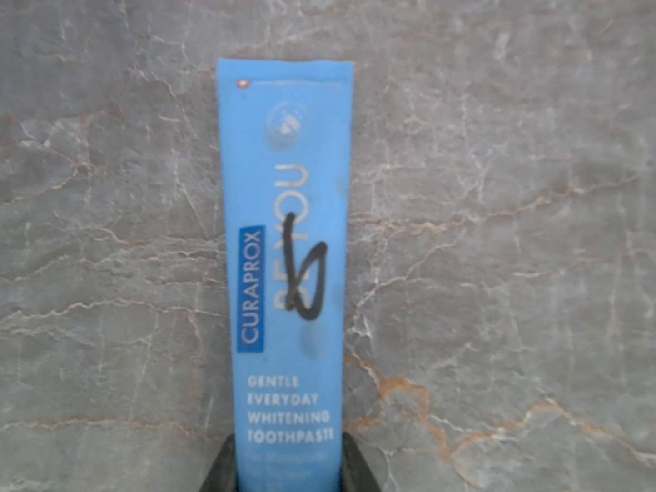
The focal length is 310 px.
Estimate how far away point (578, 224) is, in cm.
10.5
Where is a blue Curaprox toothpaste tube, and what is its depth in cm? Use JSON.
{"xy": [285, 103], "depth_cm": 9.5}
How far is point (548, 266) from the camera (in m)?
0.104
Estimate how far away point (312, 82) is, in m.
0.098
